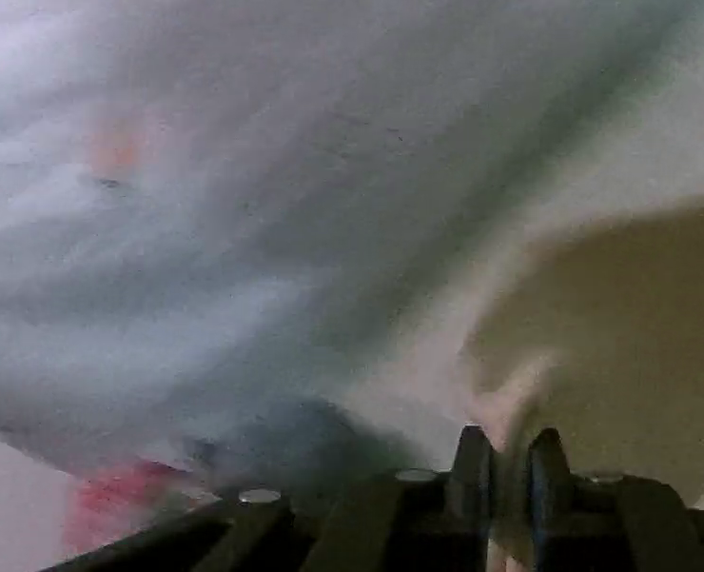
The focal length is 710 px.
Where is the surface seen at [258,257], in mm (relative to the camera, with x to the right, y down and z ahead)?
(-70, -21, 525)

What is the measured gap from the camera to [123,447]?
566 millimetres

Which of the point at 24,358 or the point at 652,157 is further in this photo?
the point at 24,358

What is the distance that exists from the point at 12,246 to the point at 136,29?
0.626 feet

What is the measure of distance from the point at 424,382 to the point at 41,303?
307mm

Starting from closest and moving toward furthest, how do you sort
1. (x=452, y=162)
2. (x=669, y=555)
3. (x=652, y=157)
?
(x=669, y=555), (x=652, y=157), (x=452, y=162)

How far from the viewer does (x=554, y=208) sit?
474 mm

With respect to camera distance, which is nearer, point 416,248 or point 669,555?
point 669,555

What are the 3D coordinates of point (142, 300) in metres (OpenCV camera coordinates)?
(-0.163, 0.011, 0.530)

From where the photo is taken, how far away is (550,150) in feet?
1.68

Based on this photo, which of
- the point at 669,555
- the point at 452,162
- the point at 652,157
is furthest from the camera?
the point at 452,162

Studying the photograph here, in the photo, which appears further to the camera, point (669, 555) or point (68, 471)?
point (68, 471)

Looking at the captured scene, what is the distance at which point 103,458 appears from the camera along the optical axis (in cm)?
56.7

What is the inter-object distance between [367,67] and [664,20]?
23.0 centimetres

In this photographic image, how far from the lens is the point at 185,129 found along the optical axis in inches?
19.74

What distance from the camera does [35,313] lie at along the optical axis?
52.8 centimetres

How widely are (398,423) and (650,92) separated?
0.29m

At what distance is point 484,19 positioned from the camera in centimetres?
47.8

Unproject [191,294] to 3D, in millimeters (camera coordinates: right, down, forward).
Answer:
(-123, 7, 530)

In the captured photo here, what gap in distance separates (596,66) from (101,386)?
461 millimetres

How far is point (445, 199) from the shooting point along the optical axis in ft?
1.71

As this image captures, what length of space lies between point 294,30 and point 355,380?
27.4 centimetres

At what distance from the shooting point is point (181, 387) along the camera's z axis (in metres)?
0.55
